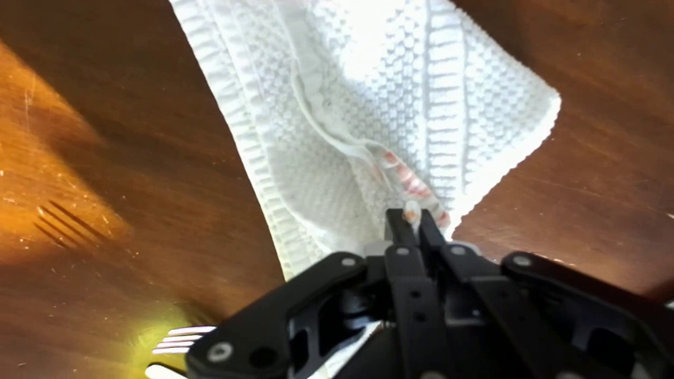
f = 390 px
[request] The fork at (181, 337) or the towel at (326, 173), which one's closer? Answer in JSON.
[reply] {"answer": "towel"}
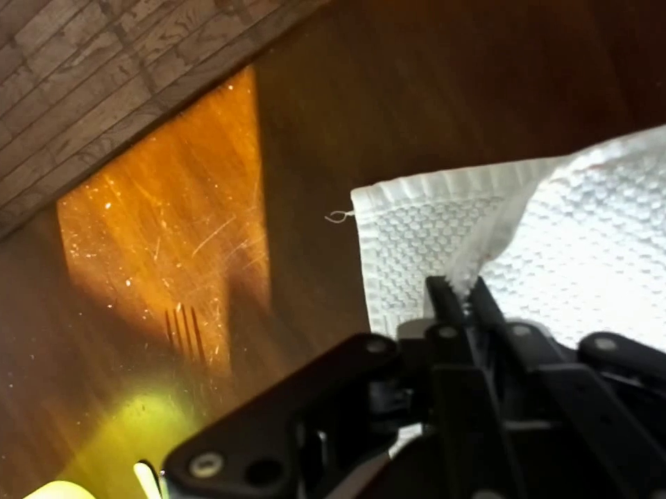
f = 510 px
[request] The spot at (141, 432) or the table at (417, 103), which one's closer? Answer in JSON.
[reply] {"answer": "table at (417, 103)"}
